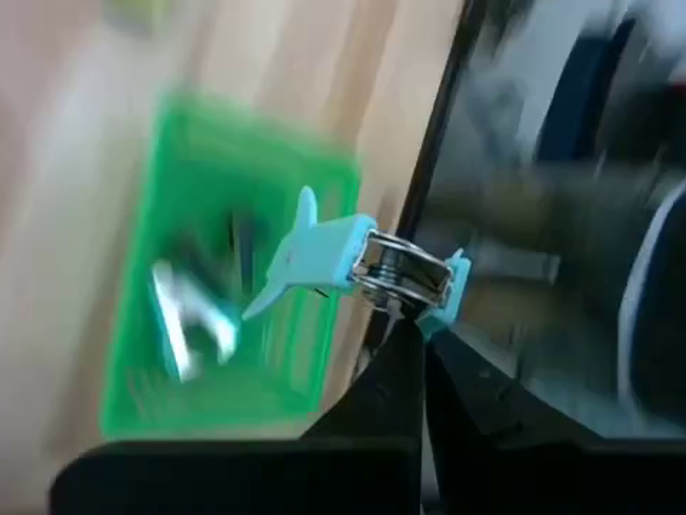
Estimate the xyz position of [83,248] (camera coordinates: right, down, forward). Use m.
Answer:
(-0.148, -0.005, 0.276)

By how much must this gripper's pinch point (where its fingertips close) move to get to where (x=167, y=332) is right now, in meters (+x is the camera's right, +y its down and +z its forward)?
(-0.127, 0.026, 0.187)

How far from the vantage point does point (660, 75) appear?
1177 mm

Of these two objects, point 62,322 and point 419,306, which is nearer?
point 419,306

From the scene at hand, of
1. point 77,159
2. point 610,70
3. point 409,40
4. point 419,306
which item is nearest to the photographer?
point 419,306

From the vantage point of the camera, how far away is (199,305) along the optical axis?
0.306 meters

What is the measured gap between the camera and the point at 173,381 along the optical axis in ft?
0.961

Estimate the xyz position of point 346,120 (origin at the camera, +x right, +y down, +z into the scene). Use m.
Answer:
(0.004, -0.110, 0.375)

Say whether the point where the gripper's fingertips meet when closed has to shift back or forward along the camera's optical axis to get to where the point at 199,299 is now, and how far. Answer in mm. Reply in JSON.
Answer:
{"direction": "forward", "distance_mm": 198}

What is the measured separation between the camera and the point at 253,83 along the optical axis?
12.83 inches

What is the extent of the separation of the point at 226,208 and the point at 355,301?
0.452ft

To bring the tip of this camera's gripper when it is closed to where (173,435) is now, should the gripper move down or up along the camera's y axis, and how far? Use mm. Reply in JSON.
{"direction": "down", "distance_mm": 83}

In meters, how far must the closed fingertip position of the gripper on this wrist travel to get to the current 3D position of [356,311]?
0.293

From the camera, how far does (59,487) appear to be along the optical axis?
0.126 feet

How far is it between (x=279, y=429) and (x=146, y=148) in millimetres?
220

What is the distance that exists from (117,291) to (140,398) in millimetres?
65

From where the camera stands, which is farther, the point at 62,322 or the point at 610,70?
the point at 610,70

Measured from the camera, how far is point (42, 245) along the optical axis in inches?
10.42

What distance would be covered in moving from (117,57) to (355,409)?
28.2cm

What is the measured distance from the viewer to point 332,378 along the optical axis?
0.396 m

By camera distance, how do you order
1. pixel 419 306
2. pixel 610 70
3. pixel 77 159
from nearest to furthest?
1. pixel 419 306
2. pixel 77 159
3. pixel 610 70

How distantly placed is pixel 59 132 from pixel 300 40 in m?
0.173

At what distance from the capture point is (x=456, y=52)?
0.441 m

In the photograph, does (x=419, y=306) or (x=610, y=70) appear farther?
(x=610, y=70)

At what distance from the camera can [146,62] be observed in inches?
11.22

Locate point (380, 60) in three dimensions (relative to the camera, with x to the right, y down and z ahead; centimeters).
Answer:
(3.2, -16.5, 38.8)
